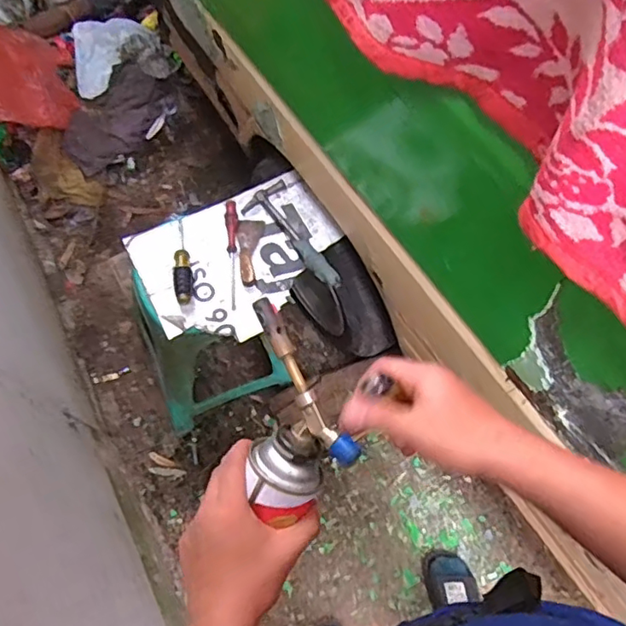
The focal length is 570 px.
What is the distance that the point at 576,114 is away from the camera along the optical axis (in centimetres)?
41.5

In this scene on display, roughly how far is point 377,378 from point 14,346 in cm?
75.0

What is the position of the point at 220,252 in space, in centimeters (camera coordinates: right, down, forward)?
(-17.3, -11.4, 106.1)

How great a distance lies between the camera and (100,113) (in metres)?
1.56

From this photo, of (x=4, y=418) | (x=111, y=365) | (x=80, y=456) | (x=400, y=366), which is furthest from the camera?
(x=111, y=365)

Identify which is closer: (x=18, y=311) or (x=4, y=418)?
(x=4, y=418)

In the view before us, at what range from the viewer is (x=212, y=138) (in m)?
1.66

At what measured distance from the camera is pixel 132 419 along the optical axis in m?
1.38

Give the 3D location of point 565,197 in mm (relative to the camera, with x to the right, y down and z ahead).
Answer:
(203, -93, 457)

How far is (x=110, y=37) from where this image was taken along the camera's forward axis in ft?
5.39

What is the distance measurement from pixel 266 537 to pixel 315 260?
0.67m

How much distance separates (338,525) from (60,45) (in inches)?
58.84

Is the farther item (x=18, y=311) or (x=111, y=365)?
(x=111, y=365)

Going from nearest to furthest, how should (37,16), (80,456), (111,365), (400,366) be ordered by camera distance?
(400,366)
(80,456)
(111,365)
(37,16)

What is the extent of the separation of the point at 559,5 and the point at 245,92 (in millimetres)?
748

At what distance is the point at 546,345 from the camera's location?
679 mm

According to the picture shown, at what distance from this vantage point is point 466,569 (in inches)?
49.90

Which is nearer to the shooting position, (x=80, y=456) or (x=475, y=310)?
(x=475, y=310)

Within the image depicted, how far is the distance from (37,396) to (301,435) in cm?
66.8

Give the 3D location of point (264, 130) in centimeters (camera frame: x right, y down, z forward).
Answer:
(-9.2, -35.0, 108.8)

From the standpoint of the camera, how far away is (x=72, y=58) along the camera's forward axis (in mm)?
1601

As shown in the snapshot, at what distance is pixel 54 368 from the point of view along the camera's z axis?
3.661 feet

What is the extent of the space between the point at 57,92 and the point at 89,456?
100.1cm
